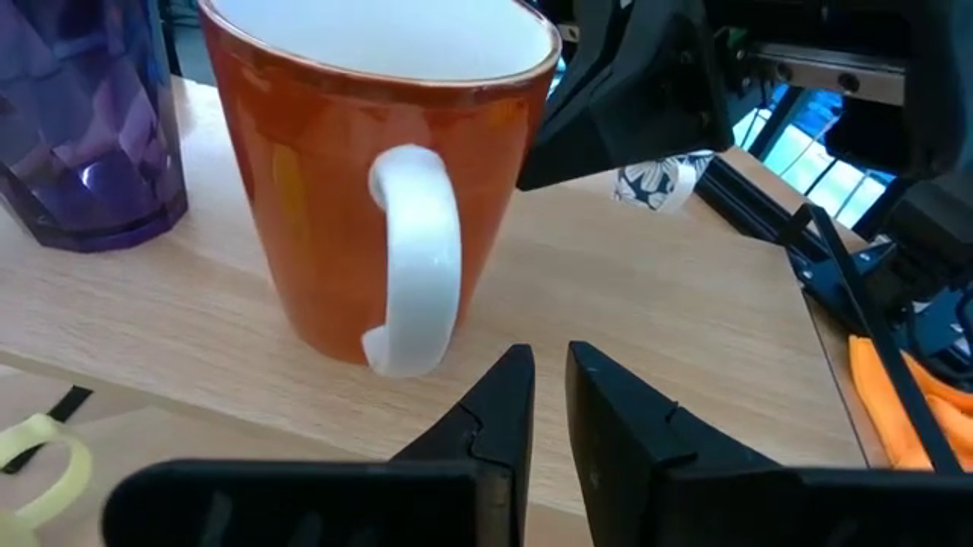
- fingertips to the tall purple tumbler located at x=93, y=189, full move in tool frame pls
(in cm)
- Left by 16.1 cm, up by 2.4 cm, forward by 8.8 cm
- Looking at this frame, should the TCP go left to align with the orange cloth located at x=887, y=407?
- No
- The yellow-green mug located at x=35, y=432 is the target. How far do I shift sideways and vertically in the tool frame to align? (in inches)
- Left by 8.3 in, down by 3.2 in
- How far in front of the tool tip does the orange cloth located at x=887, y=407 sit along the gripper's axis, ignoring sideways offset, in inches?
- ~9.9 in
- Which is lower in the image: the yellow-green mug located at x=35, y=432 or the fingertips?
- The yellow-green mug located at x=35, y=432
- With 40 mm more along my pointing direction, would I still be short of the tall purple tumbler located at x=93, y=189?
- Yes
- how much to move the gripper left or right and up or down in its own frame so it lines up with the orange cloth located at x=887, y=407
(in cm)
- Right by 32.0 cm, down by 18.5 cm
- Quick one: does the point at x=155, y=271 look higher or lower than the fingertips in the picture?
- Higher
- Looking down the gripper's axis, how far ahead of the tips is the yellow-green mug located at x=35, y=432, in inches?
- ~3.2 in
